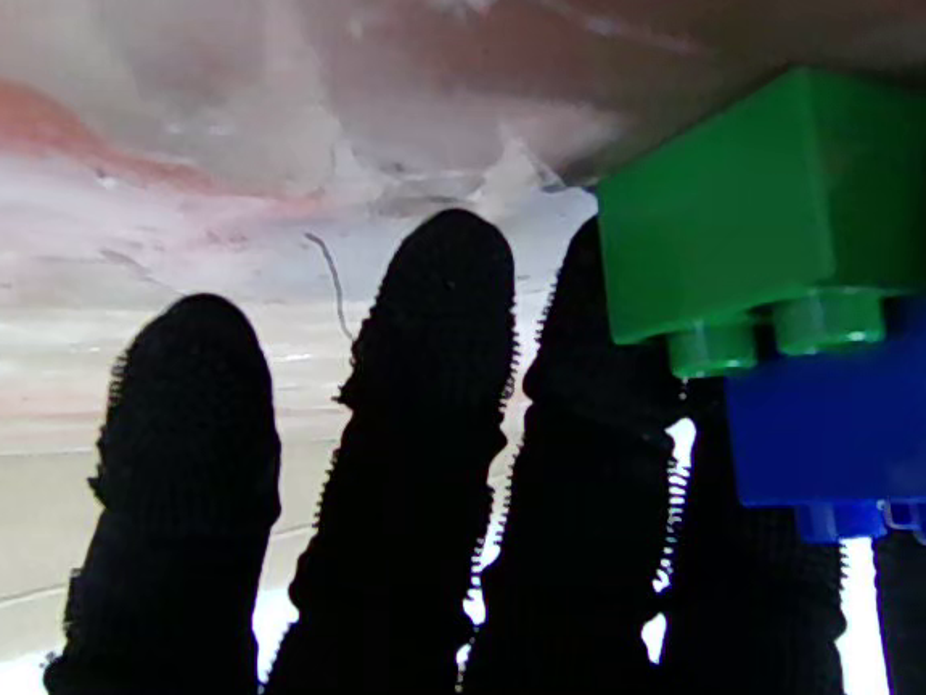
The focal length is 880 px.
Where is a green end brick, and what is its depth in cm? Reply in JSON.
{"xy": [775, 217], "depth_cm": 7.7}
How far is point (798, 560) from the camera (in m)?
0.106
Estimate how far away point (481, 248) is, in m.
0.099
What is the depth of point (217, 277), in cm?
12.8
